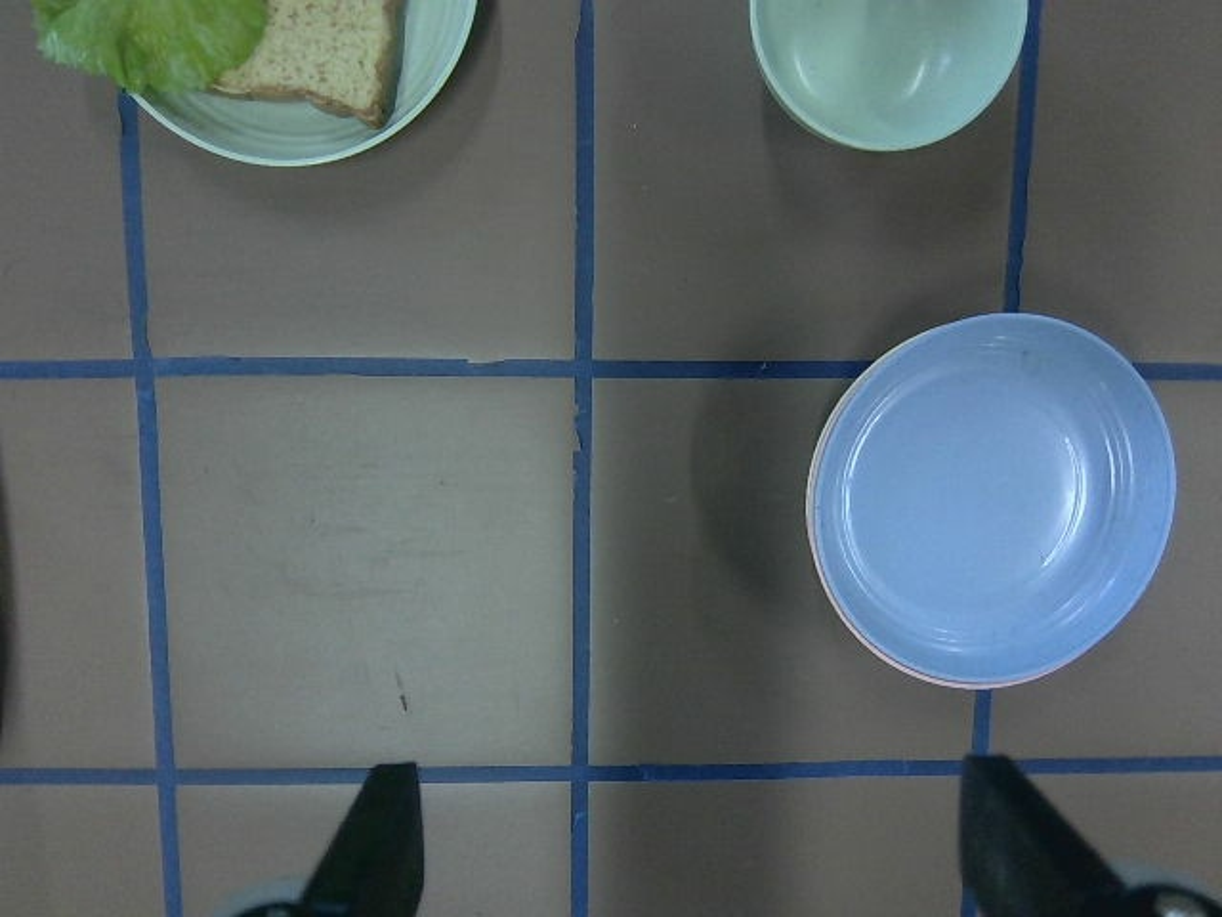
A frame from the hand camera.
the blue plate at (990, 491) broader than 95 mm
Yes
Find the depth of the blue plate at (990, 491). Reply in plain English.
Looks like 508 mm.
